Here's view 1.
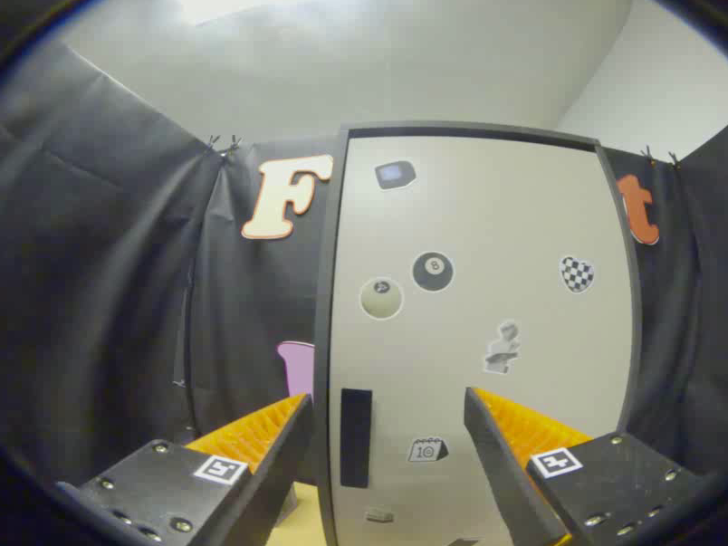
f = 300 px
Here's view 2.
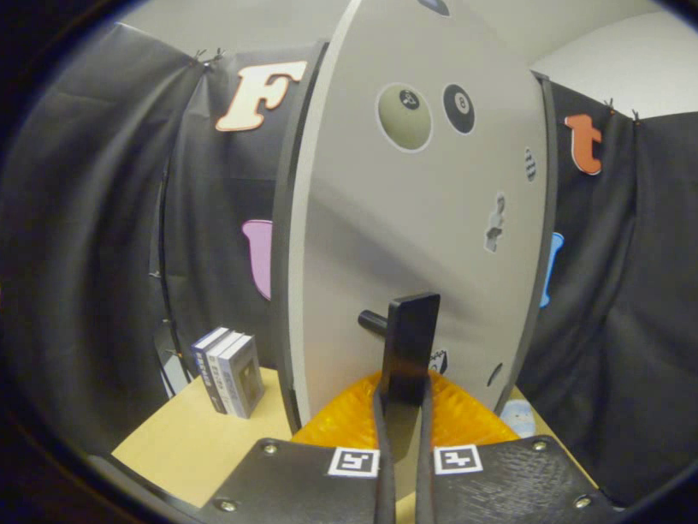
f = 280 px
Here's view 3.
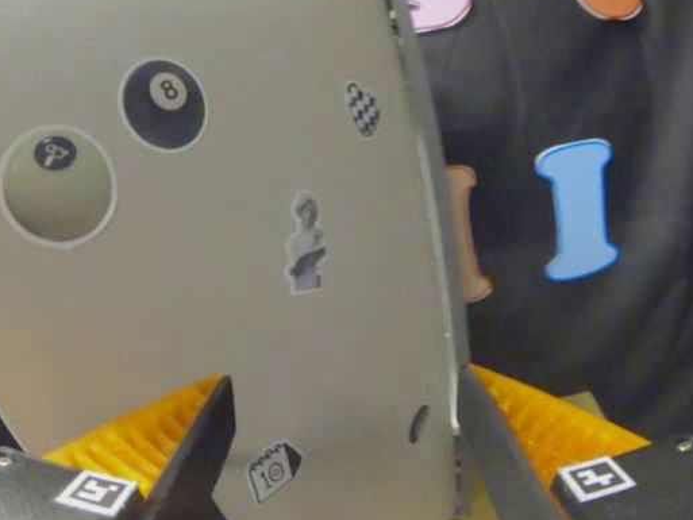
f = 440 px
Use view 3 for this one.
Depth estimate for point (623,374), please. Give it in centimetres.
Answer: 84.0 centimetres
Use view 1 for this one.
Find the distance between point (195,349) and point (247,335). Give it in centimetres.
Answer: 23.5 centimetres
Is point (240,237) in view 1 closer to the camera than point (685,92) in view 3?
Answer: no
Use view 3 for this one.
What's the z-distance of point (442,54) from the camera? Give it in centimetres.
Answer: 71.0 centimetres
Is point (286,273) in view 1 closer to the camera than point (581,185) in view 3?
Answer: no
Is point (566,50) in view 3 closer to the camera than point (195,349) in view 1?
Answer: yes
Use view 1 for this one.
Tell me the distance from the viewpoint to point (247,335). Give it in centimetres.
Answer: 82.6 centimetres
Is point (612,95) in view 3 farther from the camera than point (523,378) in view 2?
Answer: no
